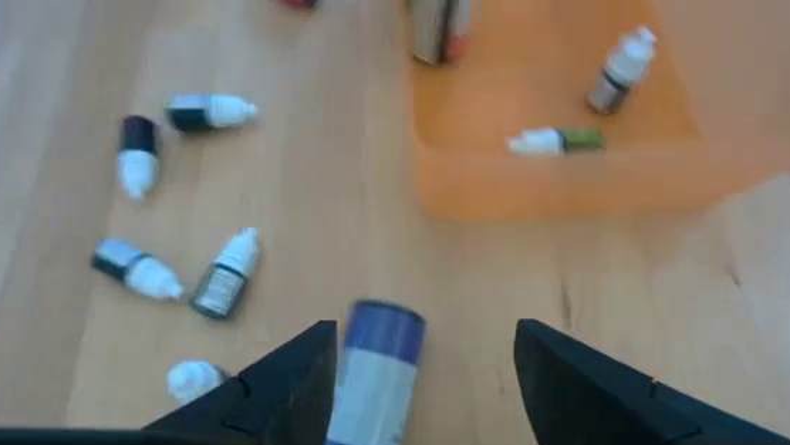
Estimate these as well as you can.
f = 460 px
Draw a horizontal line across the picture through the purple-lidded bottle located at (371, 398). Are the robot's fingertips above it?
Yes.
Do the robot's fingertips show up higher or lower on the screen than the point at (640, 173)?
In the photo, the robot's fingertips appear lower than the point at (640, 173).
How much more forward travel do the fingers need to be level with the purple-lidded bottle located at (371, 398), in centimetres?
The purple-lidded bottle located at (371, 398) is 5.3 centimetres ahead.
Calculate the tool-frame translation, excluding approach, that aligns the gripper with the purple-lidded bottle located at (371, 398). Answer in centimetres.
To center the purple-lidded bottle located at (371, 398) on the tool axis, the gripper moves 1.1 centimetres to the left and 5.5 centimetres down.
